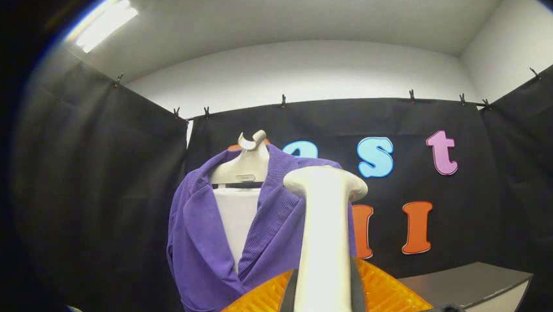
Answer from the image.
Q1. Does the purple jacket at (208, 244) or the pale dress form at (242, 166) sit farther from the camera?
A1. The pale dress form, it's more distant.

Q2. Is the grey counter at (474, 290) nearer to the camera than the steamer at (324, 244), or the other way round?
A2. That would be the steamer.

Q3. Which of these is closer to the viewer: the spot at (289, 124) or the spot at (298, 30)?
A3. Looks like the spot at (289, 124).

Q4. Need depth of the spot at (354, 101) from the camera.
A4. 1.245 m.

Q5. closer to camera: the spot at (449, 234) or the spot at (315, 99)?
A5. I'd say the spot at (449, 234).

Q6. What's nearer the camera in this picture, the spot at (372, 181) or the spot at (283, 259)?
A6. Pretty sure it's the spot at (283, 259).

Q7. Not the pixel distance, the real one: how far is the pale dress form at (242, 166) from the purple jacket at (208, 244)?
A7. Just about 0.217 m.

